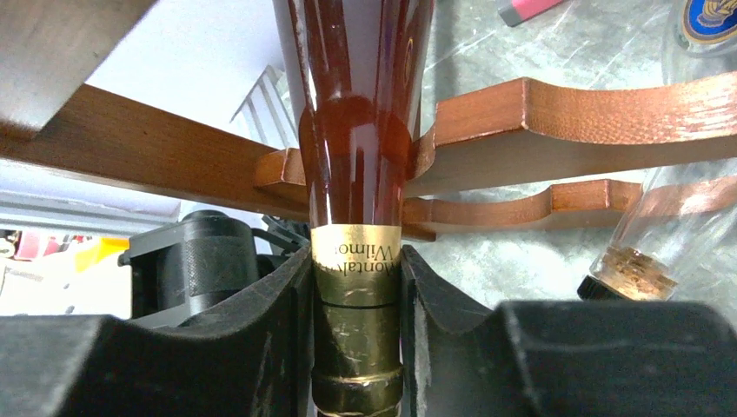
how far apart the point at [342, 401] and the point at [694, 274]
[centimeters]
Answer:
17.8
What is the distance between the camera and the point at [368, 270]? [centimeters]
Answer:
11.5
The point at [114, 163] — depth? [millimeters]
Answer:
125
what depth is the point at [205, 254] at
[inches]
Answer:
9.0
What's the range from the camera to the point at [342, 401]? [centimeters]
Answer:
11.3
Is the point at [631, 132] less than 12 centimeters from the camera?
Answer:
Yes
